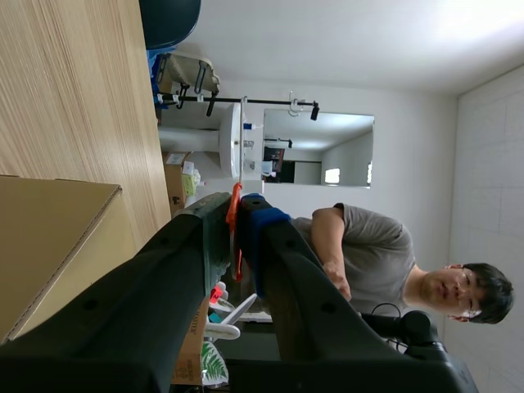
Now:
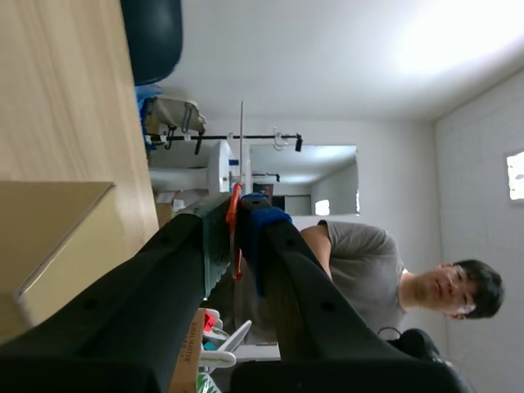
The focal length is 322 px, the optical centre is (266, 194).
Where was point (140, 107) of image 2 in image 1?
[152, 65]
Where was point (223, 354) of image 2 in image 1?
[226, 327]
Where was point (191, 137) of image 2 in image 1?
[204, 99]
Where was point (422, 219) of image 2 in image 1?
[433, 196]
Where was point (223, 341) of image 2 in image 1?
[227, 313]
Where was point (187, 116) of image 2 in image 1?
[201, 75]
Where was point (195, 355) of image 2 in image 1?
[200, 328]
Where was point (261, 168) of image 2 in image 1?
[274, 132]
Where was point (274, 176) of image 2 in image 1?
[286, 142]
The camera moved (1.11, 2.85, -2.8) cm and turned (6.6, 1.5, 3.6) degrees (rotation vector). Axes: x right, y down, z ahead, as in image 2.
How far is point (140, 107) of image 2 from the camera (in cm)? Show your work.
Same point in image 1: (152, 65)
Lens distortion: small
With the camera's turn undone = (152, 65) rotated by (-6.6, -1.5, -3.6) degrees = (140, 113)
Parallax in y = 113 - 107 = 6 px, too small to triangulate
Depth by eye ≈ 189.1 cm
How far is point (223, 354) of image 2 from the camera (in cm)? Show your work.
Same point in image 1: (226, 327)
Lens distortion: small
With the camera's turn undone = (226, 327) rotated by (-6.6, -1.5, -3.6) degrees = (225, 376)
Parallax in y = 376 - 354 = 22 px
Pixels from centre = 376 - 194 = 182 px
Depth = (focal length * move down - pixels from centre * move ahead) / parallax = (322 * 2.85 - 182 * (-2.8)) / 22 = (917.7 - (-509.6)) / 22 = 1427.3 / 22 = 64.9 cm
